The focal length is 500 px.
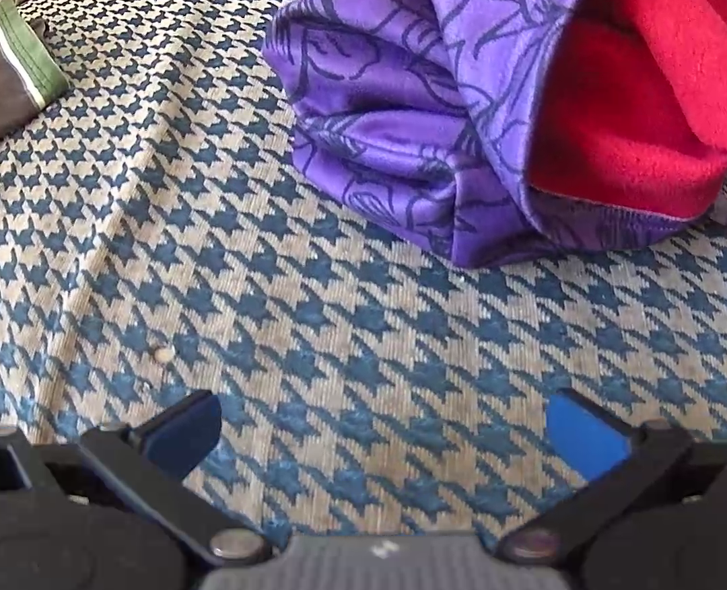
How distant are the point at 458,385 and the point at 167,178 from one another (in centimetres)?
18.0

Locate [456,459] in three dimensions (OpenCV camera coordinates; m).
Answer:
(0.032, 0.058, 0.169)

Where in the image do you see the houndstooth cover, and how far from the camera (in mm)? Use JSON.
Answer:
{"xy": [237, 299], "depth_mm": 208}

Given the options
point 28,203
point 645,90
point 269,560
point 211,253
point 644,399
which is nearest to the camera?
point 269,560

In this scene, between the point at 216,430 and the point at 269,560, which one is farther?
the point at 216,430

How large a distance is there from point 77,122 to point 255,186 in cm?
16.0

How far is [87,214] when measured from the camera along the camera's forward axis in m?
0.24

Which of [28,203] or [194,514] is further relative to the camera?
[28,203]

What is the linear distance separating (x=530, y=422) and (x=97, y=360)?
0.583ft

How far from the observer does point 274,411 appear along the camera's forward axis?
0.18m

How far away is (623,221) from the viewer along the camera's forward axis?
0.18 m

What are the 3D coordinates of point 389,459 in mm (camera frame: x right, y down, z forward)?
(9, 58, 171)

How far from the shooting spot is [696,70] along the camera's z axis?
0.12 meters

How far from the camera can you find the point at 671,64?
0.423 feet

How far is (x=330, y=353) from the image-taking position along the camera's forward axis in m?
0.19

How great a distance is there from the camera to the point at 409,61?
187mm

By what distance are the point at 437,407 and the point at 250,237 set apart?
11.4 centimetres

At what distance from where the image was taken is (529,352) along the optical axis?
18.8 centimetres
